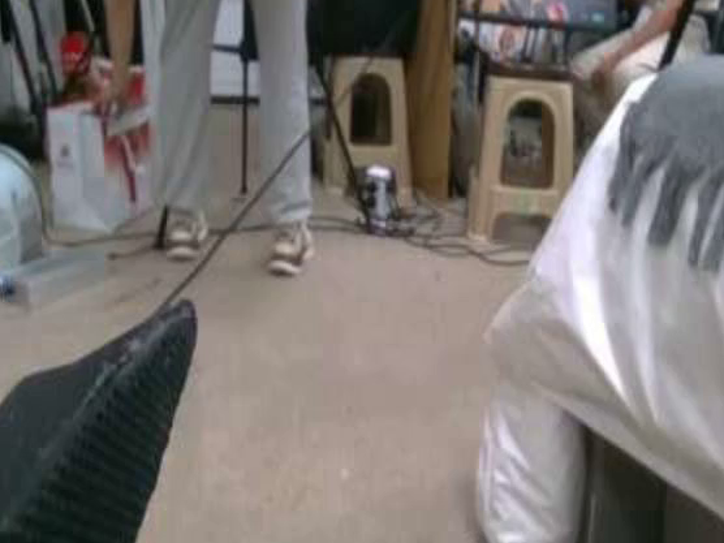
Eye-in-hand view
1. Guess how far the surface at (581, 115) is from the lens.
2.36 metres
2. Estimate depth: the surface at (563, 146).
2.06 metres
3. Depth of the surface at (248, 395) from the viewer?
1.24 metres
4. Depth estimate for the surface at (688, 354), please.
0.61 metres
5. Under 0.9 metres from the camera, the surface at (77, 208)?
No
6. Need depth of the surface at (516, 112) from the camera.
2.12 metres
